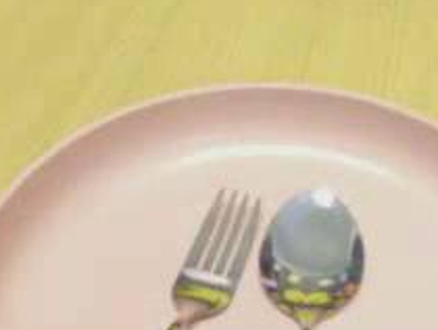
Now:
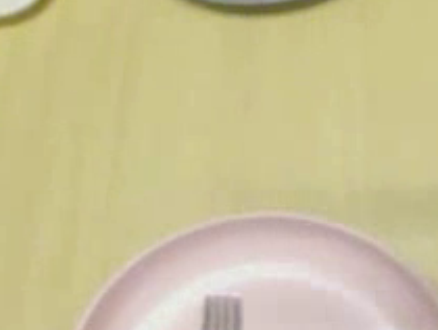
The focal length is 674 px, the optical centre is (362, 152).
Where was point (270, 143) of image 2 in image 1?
[334, 64]
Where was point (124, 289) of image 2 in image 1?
[114, 141]
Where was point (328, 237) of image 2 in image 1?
[399, 136]
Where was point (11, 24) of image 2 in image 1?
out of view
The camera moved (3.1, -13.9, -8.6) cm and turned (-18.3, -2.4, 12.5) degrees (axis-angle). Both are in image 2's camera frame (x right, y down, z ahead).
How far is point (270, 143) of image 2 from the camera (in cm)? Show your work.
Same point in image 1: (334, 64)
Lens distortion: too large to triangulate
Estimated depth ≈ 38.2 cm
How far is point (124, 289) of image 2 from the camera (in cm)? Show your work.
Same point in image 1: (114, 141)
Lens distortion: too large to triangulate
Estimated depth ≈ 31.7 cm
